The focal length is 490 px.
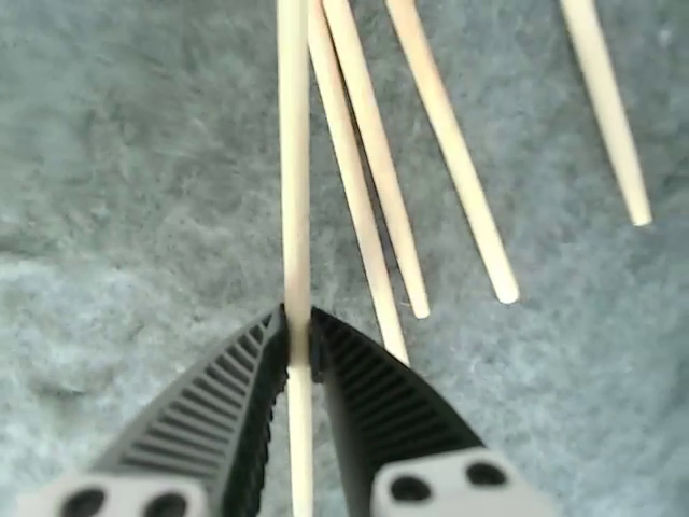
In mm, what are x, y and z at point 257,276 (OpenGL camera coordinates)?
(-21, -6, -132)

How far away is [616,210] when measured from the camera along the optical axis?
123 mm

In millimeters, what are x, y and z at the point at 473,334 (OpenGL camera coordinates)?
(38, -22, -138)

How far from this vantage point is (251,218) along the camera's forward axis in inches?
4.95

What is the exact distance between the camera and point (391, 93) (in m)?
0.116

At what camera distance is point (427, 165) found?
12.1cm

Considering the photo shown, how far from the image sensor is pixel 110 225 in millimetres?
127

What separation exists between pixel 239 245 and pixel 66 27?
0.204ft

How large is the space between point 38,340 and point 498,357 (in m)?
0.133

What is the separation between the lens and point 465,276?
0.132 meters

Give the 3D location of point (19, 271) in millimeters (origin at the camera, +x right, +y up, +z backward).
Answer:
(-86, -5, -133)

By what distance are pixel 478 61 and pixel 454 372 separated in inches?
3.29

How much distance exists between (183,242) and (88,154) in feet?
0.101

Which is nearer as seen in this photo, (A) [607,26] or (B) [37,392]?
(A) [607,26]

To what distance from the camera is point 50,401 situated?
5.89 inches

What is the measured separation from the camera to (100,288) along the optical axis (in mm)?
134

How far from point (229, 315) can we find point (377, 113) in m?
0.067

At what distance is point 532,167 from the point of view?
0.395 ft

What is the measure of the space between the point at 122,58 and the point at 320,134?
4.8 cm
